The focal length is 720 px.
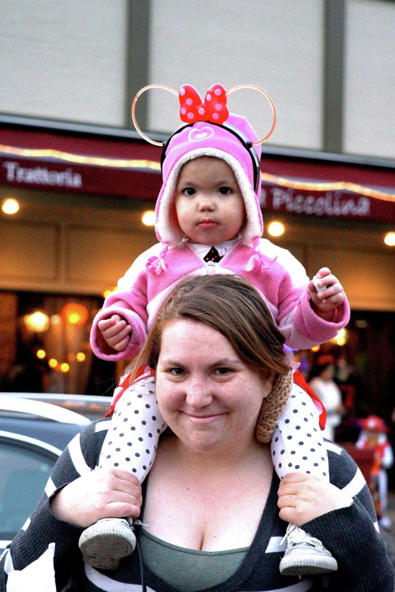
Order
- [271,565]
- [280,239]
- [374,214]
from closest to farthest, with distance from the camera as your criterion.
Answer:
[271,565] < [374,214] < [280,239]

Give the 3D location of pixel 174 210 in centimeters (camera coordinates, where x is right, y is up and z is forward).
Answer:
(-7, 26, 218)

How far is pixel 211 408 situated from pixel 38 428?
5.05 feet

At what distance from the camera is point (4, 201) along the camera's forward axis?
7580mm

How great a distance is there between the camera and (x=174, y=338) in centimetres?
168

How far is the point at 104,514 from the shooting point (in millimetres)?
1631

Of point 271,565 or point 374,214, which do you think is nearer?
point 271,565

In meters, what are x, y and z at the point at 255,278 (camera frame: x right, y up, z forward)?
(0.16, 0.05, 2.04)

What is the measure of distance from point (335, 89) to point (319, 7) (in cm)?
101

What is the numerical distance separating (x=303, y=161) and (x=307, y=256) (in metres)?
2.29

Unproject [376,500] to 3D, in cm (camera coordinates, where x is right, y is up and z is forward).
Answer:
(158, -181, 639)

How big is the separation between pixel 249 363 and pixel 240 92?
23.7ft

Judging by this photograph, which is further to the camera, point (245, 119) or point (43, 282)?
point (43, 282)

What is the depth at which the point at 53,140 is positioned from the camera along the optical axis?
6934 mm

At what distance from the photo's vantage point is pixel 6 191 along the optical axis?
7163 millimetres

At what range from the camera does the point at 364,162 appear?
820 centimetres

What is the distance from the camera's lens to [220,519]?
1.69 meters

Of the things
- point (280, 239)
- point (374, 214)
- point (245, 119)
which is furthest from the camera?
point (280, 239)

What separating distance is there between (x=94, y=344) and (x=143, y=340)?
0.14m

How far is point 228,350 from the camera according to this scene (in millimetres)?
1651

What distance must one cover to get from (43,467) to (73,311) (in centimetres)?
609

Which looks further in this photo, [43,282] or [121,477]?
[43,282]

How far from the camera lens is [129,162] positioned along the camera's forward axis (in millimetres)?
6925
